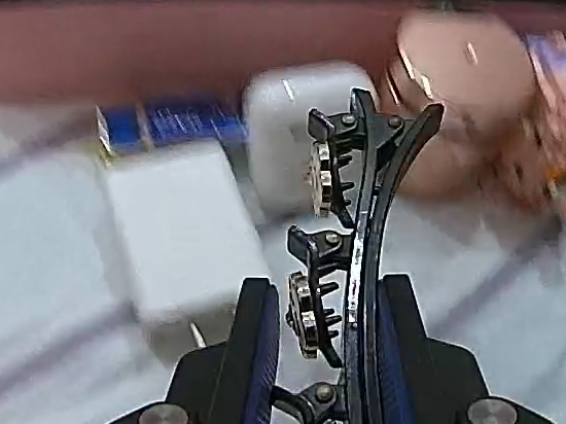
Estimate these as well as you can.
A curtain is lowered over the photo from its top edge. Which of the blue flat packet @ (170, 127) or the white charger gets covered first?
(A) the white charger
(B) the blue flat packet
B

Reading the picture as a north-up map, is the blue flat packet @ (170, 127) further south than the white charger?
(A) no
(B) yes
A

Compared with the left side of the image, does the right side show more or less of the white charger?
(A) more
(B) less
B

